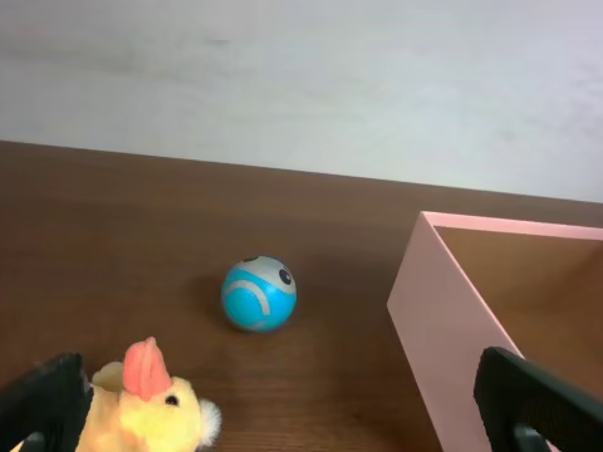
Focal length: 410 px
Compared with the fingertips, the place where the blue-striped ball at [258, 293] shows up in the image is higher.
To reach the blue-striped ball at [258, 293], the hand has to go left.
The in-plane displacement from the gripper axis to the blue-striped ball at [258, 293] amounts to 2.1 centimeters left and 10.2 centimeters down.
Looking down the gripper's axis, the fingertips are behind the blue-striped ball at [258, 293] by 17.5 centimeters.
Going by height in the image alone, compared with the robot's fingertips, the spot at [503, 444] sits lower.
